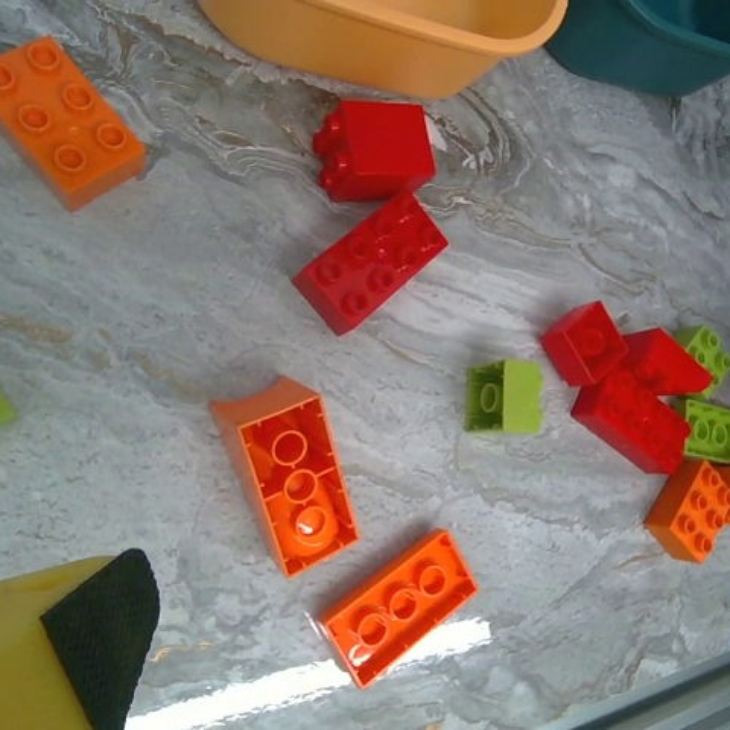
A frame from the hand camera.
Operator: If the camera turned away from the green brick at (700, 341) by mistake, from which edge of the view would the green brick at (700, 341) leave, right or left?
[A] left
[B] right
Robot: B
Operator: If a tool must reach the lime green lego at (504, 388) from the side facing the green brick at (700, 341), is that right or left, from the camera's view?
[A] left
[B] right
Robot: B
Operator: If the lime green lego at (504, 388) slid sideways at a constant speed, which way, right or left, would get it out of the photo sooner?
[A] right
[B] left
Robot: A
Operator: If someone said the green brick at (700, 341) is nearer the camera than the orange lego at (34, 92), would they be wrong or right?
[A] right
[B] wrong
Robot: B
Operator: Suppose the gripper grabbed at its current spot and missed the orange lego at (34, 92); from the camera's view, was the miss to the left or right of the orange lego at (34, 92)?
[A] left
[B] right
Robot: B
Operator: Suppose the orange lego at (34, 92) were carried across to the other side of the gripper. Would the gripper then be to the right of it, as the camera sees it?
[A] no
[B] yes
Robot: A
